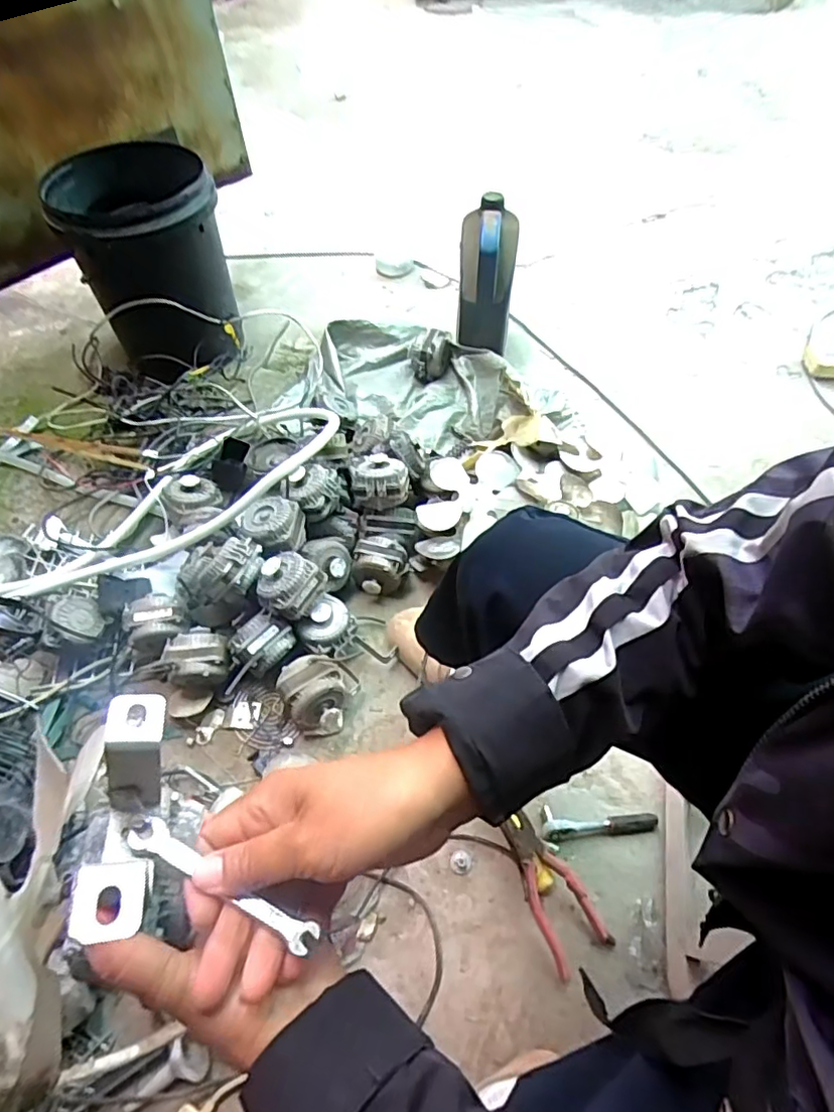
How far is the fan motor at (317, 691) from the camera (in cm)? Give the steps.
Edge pixels: (275, 688), (358, 688)
Real size ~ 11.7 cm
Apparent size = 358 - 275 = 83 px
Focal length ~ 590 px
Distance from the camera = focal length * real size / apparent size = 590 * 11.7 / 83 = 83.2 cm
